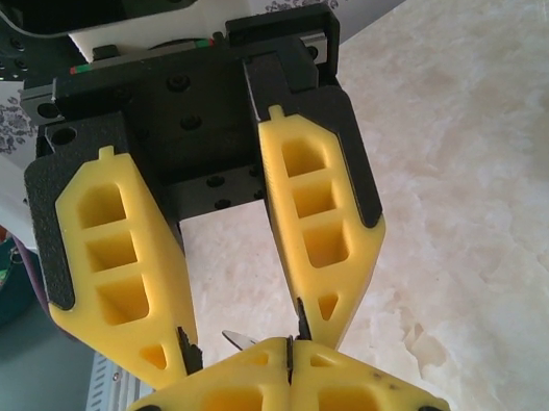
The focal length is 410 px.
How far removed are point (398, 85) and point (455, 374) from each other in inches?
14.59

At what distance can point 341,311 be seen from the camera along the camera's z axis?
0.323 ft

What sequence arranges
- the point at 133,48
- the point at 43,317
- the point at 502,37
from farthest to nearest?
the point at 43,317
the point at 502,37
the point at 133,48

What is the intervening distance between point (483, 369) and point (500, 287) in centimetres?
6.8

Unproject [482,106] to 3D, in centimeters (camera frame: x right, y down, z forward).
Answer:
(22.8, -10.8, 43.9)

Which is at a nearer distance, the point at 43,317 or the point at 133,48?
the point at 133,48

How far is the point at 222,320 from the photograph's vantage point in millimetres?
472

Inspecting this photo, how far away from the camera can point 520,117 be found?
1.325 ft

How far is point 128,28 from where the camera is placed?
0.403ft

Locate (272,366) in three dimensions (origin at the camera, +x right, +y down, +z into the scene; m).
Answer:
(0.000, 0.030, 0.077)

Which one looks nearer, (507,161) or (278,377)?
(278,377)

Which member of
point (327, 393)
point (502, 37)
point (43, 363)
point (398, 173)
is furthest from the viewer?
point (43, 363)

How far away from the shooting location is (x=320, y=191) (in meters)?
0.11

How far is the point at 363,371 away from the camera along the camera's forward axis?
0.07 meters

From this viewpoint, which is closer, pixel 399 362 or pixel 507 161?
pixel 399 362

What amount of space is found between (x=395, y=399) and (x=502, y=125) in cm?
42.2

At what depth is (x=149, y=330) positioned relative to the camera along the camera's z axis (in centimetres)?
9.7

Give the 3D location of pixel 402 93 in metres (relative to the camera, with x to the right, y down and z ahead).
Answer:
(0.166, -0.146, 0.525)

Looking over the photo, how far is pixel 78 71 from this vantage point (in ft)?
0.39

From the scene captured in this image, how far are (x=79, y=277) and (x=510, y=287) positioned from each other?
0.33 meters

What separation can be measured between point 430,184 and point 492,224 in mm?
79

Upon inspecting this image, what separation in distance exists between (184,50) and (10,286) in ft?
2.46

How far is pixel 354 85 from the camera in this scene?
59.3 cm
